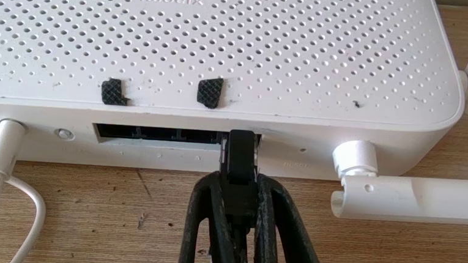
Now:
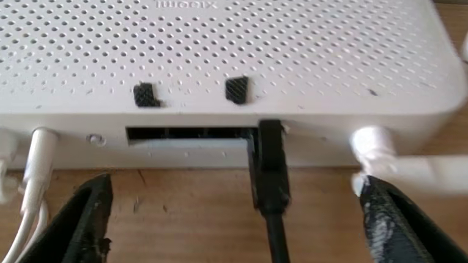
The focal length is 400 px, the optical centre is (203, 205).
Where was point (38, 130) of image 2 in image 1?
[4, 121]
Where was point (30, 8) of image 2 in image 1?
out of view
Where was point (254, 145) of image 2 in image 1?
[225, 151]
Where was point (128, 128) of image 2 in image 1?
[96, 125]
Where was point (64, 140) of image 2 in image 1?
[31, 133]
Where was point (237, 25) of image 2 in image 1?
[221, 24]
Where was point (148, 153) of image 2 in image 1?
[119, 152]
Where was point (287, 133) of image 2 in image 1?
[262, 141]
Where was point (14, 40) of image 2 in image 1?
out of view
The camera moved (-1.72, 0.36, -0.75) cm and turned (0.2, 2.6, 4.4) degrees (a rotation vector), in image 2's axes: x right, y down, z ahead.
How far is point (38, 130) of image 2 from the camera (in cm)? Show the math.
Same point in image 1: (4, 121)
Lens distortion: small
Corrected for the turn = (4, 121) rotated by (-0.2, -2.6, -4.4) degrees = (-25, 137)
Disparity in x = -25 - 38 = -63 px
Pixels from centre = -25 - 203 = -228 px
Depth = (focal length · move right - pixels from centre · move ahead) / disparity = (400 · (-1.72) - (-228) · (-0.75)) / (-63) = (-688 - 171) / (-63) = -859 / (-63) = 13.6 cm
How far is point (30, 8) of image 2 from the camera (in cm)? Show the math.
Same point in image 1: out of view, so can't triangulate
Estimated depth ≈ 14.6 cm
